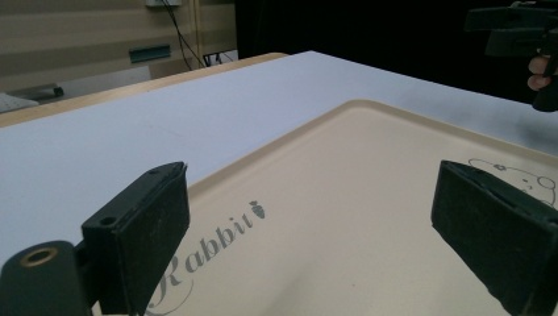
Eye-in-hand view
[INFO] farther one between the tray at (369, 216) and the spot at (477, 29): the spot at (477, 29)
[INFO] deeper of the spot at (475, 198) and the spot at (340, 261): the spot at (340, 261)
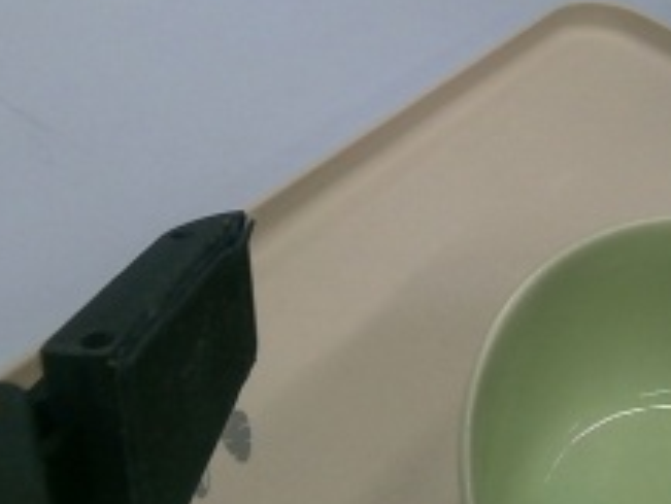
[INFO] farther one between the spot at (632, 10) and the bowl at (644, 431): the spot at (632, 10)
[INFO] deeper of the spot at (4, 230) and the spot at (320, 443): the spot at (4, 230)
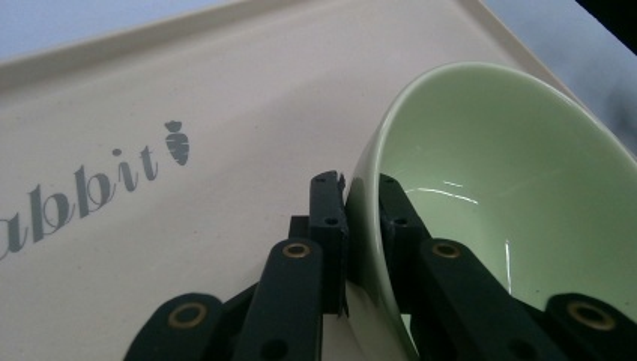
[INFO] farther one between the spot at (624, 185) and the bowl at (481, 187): the bowl at (481, 187)
